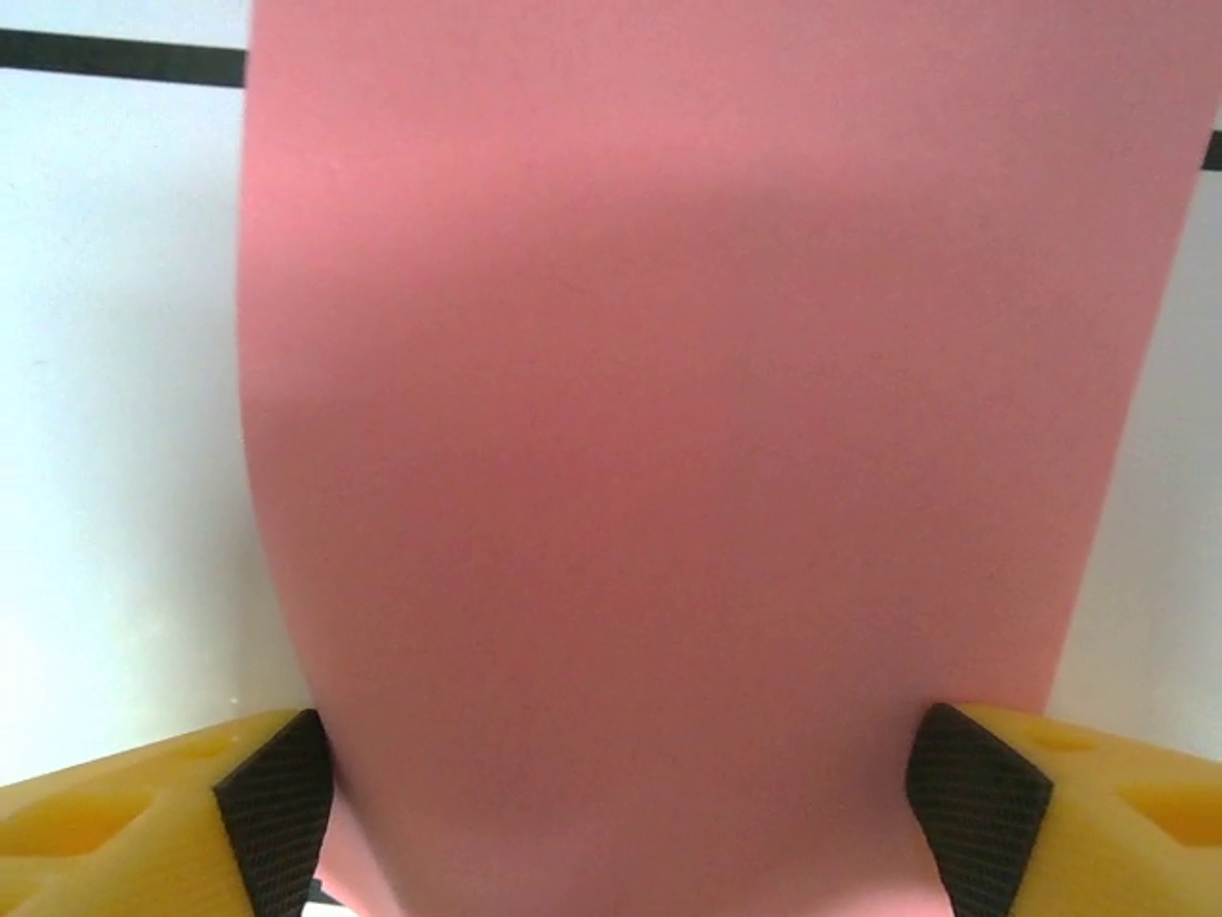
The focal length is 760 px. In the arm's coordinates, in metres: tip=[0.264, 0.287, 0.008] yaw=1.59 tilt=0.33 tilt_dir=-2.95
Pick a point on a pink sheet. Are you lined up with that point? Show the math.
Pink sheet: pixel (694, 342)
Where the gripper would land: (627, 745)
Error right in the picture ≈ 0.009 m
Error up in the picture ≈ 0.049 m
Picture right, in the arm's axes = (cos(yaw), sin(yaw)) = (cos(1.59), sin(1.59)) = (-0.019, 1.000)
Picture up, in the arm's axes = (-sin(yaw), cos(yaw)) = (-1.000, -0.019)
Move = error right × picture right + error up × picture up = 0.009 × (-0.019, 1.000) + 0.049 × (-1.000, -0.019) = (-0.049, 0.008) m
New position = tip + move = (0.264, 0.287) + (-0.049, 0.008) = (0.215, 0.295) m
Length of the move = √((-0.049)² + 0.008²) = 0.050 m
Lined up (within 0.02 m)? 0.050 ≥ 0.02, so no
